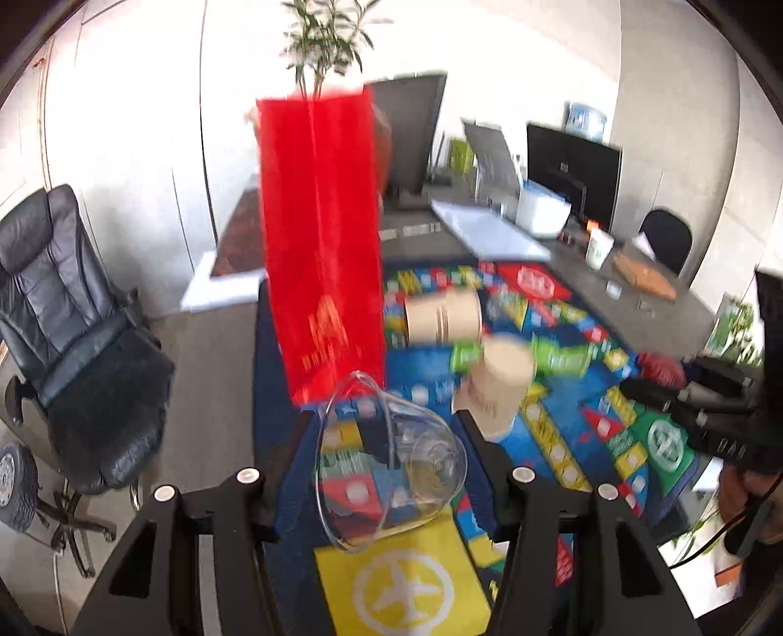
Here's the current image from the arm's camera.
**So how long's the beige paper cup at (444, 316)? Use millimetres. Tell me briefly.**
About 86 mm.

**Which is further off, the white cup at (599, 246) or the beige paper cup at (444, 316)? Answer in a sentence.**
The white cup is deeper.

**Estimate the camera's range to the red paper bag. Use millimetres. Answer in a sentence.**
I'd say 184 mm.

